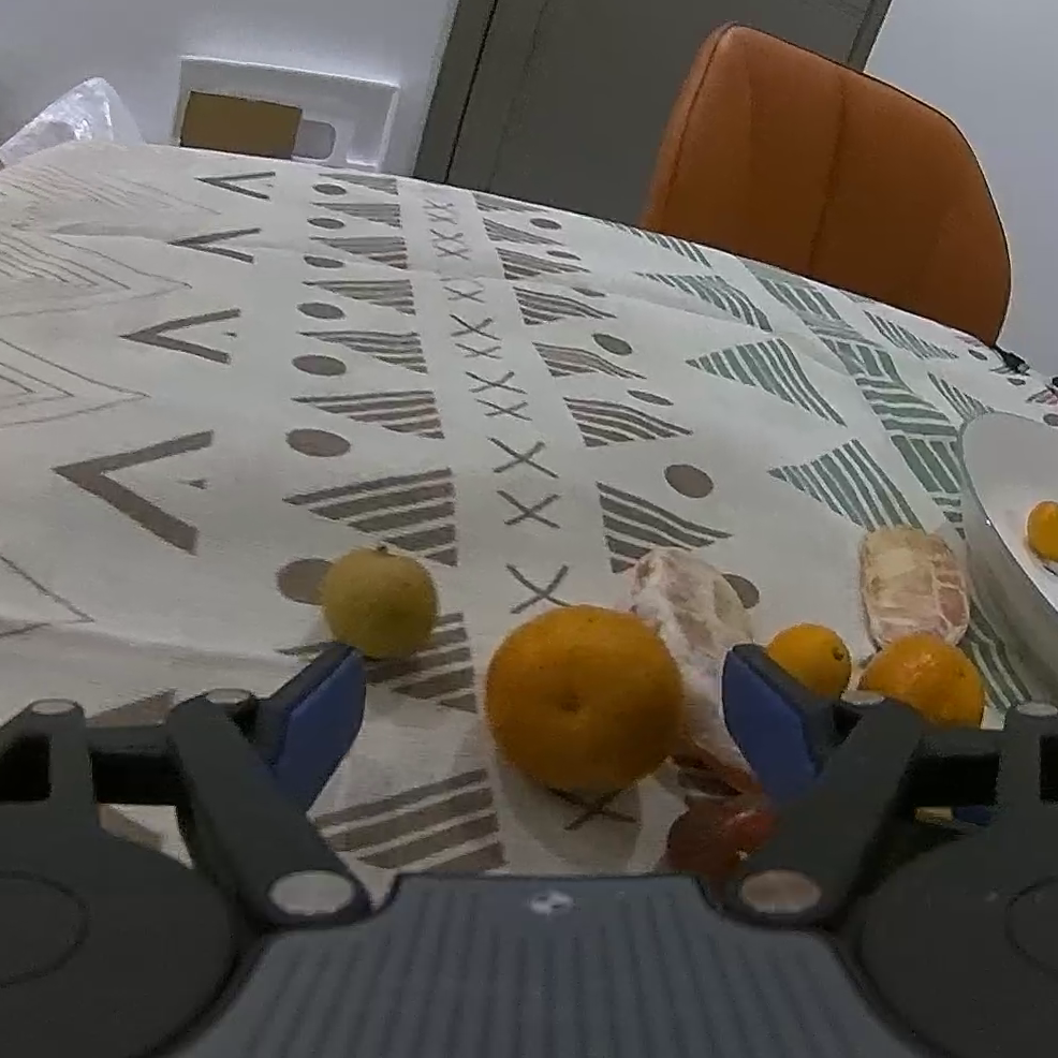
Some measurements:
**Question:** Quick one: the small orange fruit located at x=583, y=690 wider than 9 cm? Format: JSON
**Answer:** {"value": false}

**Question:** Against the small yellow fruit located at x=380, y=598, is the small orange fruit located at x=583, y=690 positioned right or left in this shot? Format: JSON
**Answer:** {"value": "right"}

